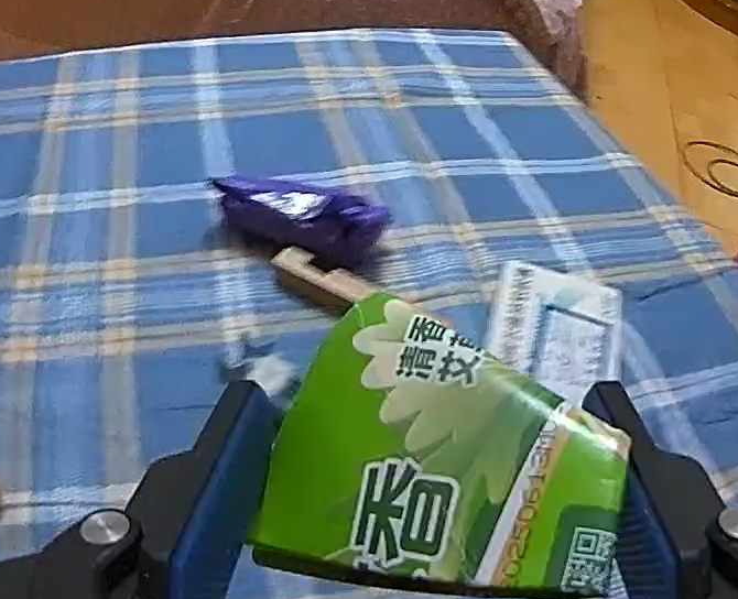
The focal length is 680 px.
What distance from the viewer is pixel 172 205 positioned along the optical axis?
0.30 m

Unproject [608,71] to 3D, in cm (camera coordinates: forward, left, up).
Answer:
(172.7, -66.5, 63.1)

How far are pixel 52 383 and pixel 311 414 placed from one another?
158 millimetres

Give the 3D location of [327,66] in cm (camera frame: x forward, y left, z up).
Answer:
(40.1, 2.7, 14.3)

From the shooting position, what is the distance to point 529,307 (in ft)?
0.83

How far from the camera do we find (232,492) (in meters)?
0.10

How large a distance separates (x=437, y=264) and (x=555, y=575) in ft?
0.68

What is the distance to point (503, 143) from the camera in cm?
36.4

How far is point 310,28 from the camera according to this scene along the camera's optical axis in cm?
85.7

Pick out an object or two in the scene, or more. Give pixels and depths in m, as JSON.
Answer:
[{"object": "blue plaid cloth", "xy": [1, 176], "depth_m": 0.298}, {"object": "green packet", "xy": [442, 474], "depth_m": 0.099}, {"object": "purple wrapper", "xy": [304, 215], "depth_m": 0.271}, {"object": "white printed card", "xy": [557, 330], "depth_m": 0.246}]

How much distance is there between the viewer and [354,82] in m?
0.39

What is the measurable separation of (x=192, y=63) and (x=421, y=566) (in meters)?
0.37

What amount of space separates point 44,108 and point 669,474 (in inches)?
14.28

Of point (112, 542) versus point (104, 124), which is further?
point (104, 124)

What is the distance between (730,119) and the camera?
5.365ft

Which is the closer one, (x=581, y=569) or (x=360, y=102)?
(x=581, y=569)

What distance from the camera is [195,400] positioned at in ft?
0.76

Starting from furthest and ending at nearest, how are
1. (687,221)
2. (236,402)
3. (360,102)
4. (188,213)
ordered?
(360,102) → (687,221) → (188,213) → (236,402)
